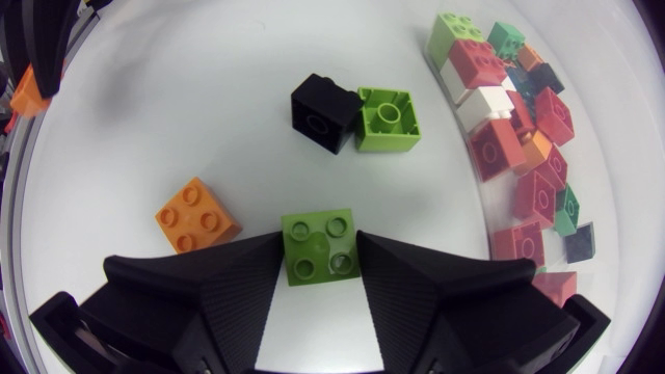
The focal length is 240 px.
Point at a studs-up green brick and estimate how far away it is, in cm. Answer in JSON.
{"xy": [317, 233], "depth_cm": 11.9}
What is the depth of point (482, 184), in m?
0.13
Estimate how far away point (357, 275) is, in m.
0.11
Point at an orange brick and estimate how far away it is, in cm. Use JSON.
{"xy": [200, 226], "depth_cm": 9.4}
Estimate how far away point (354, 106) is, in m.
0.11
